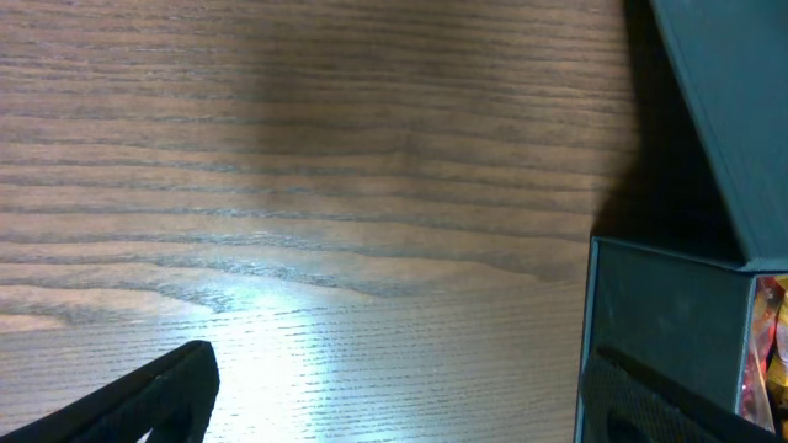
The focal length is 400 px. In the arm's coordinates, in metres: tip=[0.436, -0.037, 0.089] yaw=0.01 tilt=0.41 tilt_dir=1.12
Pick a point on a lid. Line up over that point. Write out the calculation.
Lid: pixel (723, 35)
Where the gripper would land: (356, 273)
Gap right in the image ≈ 0.153 m
Gap up in the image ≈ 0.108 m
Image right, in the arm's axes = (cos(yaw), sin(yaw)) = (cos(0.01), sin(0.01)) = (1.000, 0.010)
Image up, in the arm's axes = (-sin(yaw), cos(yaw)) = (-0.010, 1.000)
Move = gap right × image right + gap up × image up = 0.153 × (1.000, 0.010) + 0.108 × (-0.010, 1.000) = (0.152, 0.110) m
Goal = tip + move = (0.436, -0.037) + (0.152, 0.110) = (0.588, 0.073) m
Length of the move = √(0.152² + 0.110²) = 0.188 m
Lined up before the move (within 0.02 m)? 0.188 ≥ 0.02, so no
